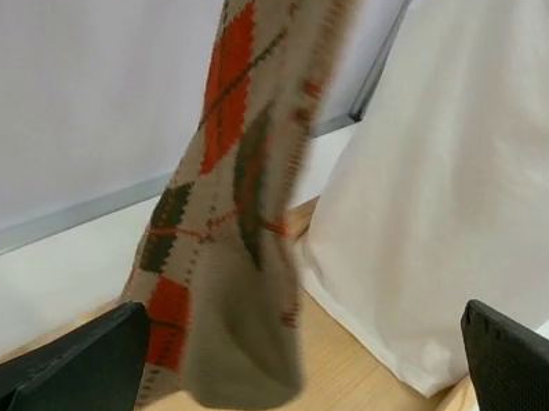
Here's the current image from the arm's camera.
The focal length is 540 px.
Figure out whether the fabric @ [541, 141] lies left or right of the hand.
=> Right.
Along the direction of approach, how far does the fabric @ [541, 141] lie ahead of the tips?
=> Approx. 8 inches.
